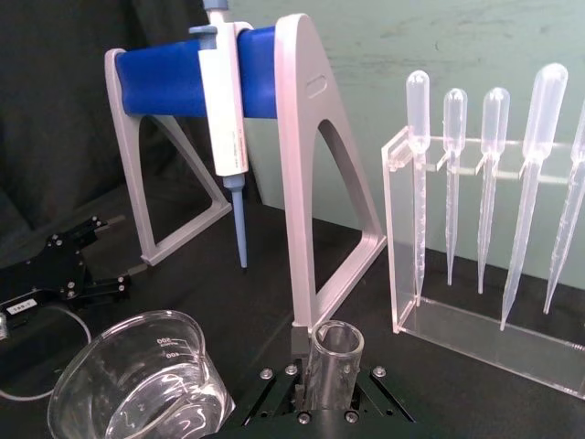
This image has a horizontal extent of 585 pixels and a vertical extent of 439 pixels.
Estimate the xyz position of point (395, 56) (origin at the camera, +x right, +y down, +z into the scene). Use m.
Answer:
(0.182, -0.288, 0.629)

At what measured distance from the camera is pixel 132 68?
0.407 m

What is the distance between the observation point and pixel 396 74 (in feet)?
2.110

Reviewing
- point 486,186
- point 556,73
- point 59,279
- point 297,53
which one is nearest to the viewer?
point 556,73

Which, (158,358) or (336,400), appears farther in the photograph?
(158,358)

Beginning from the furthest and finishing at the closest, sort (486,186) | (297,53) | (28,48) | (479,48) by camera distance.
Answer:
(28,48)
(479,48)
(297,53)
(486,186)

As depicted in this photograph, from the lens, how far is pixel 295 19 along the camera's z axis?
25.7 cm

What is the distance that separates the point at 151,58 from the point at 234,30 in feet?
0.472

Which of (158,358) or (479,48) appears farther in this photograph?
(479,48)

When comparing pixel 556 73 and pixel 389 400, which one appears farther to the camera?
pixel 556 73

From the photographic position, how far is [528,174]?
21.4 cm

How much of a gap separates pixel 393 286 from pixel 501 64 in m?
0.434

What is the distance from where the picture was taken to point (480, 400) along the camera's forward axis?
278 mm

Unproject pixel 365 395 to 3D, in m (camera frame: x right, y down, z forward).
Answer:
(0.025, 0.061, 0.124)

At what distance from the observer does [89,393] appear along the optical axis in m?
0.237

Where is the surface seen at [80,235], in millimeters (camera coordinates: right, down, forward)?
(-225, 16, 382)

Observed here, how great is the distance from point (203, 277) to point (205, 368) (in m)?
0.246

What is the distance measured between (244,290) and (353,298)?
0.141m

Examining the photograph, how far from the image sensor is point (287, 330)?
1.302 ft

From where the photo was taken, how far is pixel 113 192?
78.1 cm

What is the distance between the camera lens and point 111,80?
17.01 inches

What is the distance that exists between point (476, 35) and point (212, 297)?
54.1cm

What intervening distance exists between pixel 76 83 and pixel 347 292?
65.2 cm
